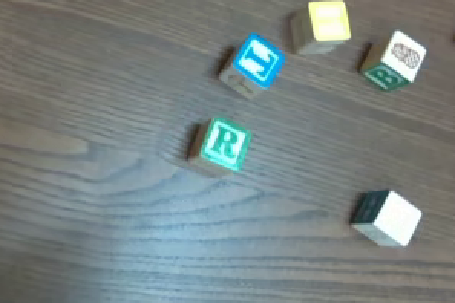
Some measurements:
Should a gripper that must stay clear of the green-edged cube near (222,140) avoid moving right from the wooden cube near (392,63), as seen by the camera?
A) no
B) yes
A
If you swept your gaze across the photo from one side edge to the other, which edge, left or right, should you start from to reach the wooden cube near (392,63) as early as possible?
A) left
B) right
B
If y coordinates were measured upward from the bottom edge of the photo, which of the green-edged cube near (222,140) or the yellow cube near (320,20) would have the larger y?
A) the yellow cube
B) the green-edged cube
A
If you scatter-plot the objects' pixel coordinates on matplotlib's default y-up axes without inverting them, which of the yellow cube near (320,20) or the blue-lettered cube near (253,68) is plotted lower?
A) the yellow cube
B) the blue-lettered cube
A
If the green-edged cube near (222,140) should be pushed away from the yellow cube near (320,20), do the fingers go on its right or left side in the camera image?
A) right
B) left
A
